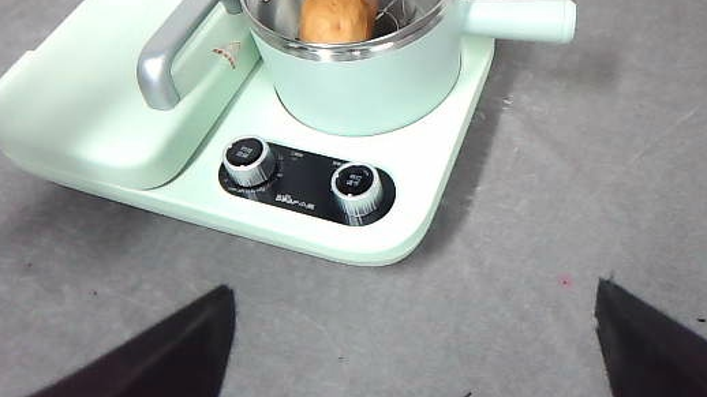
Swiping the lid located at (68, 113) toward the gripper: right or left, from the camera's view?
Right.
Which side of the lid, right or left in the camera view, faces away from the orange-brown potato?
Left.
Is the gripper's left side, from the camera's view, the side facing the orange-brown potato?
Yes.
